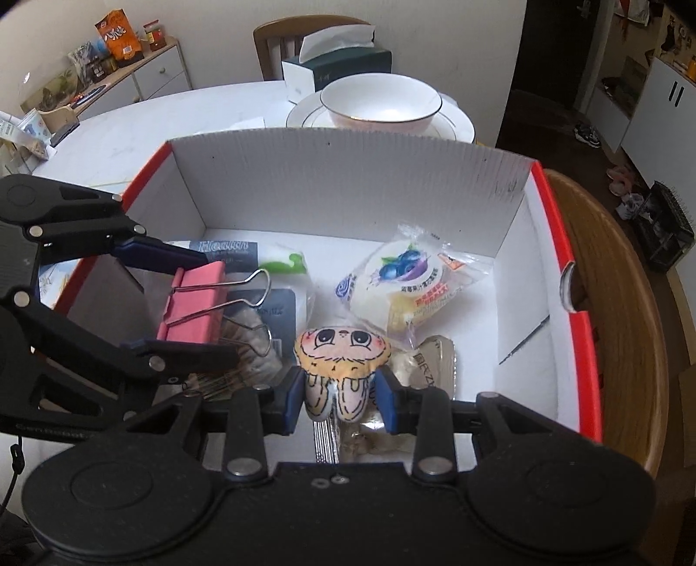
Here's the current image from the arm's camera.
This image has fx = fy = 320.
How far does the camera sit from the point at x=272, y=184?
24.1 centimeters.
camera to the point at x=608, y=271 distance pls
24.9 centimeters.
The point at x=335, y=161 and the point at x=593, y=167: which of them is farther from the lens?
The point at x=593, y=167.
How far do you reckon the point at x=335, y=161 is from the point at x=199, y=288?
12.8 centimeters.
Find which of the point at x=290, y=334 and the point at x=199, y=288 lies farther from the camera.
The point at x=290, y=334.
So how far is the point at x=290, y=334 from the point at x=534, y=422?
16.3 centimeters.
